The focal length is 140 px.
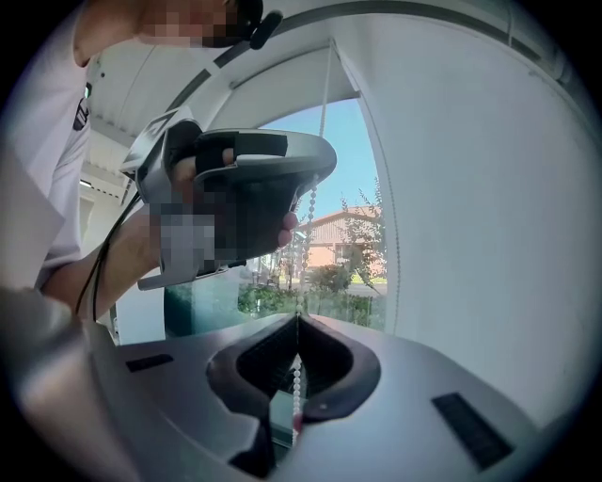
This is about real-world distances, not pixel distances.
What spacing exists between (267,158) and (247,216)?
51 millimetres

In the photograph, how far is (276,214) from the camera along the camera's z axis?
12.6 centimetres

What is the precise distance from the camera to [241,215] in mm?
116

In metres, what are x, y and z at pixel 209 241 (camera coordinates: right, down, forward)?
(-0.079, -0.001, 0.110)

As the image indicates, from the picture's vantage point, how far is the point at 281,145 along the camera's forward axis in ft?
0.333

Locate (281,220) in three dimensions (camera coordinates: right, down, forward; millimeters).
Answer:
(-18, -21, 129)

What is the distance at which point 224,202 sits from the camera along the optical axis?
0.108 metres

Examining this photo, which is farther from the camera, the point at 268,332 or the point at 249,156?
the point at 249,156

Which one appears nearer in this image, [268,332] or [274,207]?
[268,332]

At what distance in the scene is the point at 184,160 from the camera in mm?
99

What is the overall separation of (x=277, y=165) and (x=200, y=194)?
0.068 m

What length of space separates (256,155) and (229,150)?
26 mm

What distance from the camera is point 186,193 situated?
0.322ft

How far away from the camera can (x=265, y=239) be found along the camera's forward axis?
0.129 m

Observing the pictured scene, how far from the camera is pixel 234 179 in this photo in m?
0.101

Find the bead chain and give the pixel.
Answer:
(310, 216)
